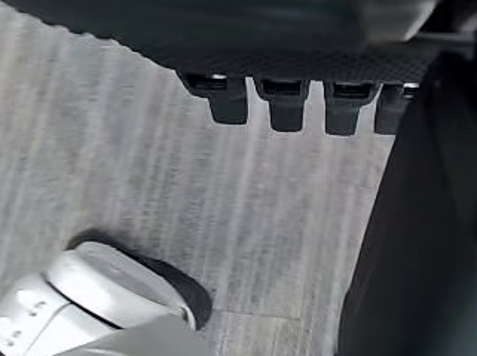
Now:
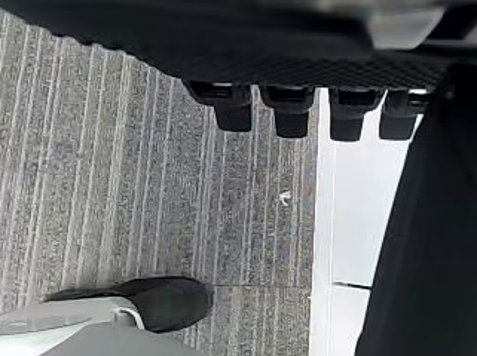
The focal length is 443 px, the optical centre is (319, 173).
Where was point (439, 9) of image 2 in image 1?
on the gripper
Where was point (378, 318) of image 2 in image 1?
on the gripper
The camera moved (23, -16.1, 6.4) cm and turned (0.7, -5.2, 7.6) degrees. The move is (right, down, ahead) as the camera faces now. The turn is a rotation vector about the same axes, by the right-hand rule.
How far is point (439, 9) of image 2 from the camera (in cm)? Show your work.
Match in image 1: it moves with the camera, so can't triangulate
Depth by eye ≈ 5.3 cm
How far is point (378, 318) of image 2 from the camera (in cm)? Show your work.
Match in image 1: it moves with the camera, so can't triangulate
Depth by eye ≈ 6.5 cm
